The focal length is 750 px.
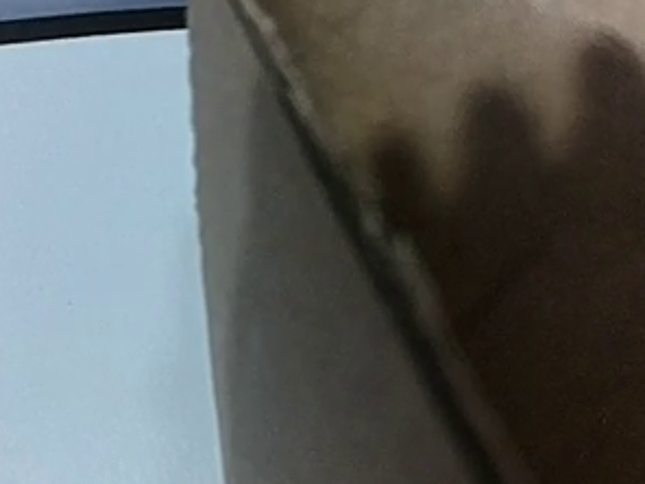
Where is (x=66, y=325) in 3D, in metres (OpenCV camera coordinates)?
(-0.115, 0.038, 0.323)

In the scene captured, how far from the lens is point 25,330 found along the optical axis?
31.7 cm

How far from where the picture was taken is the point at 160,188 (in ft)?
1.218

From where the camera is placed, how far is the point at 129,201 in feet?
1.192

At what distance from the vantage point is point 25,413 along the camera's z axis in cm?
29.8

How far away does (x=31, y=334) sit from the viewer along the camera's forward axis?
31.6 cm

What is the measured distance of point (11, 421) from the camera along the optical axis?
29.5cm

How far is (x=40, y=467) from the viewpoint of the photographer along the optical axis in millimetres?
288

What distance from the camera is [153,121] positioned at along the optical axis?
0.392 metres

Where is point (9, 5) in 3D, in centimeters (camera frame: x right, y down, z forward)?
(-19.0, -14.6, 41.4)

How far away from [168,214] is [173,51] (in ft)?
0.373

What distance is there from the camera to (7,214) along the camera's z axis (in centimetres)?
34.3

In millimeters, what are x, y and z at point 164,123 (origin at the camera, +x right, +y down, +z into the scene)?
(-85, -64, 393)

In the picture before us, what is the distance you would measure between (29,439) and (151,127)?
0.584 feet

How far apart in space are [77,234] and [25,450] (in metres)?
0.109
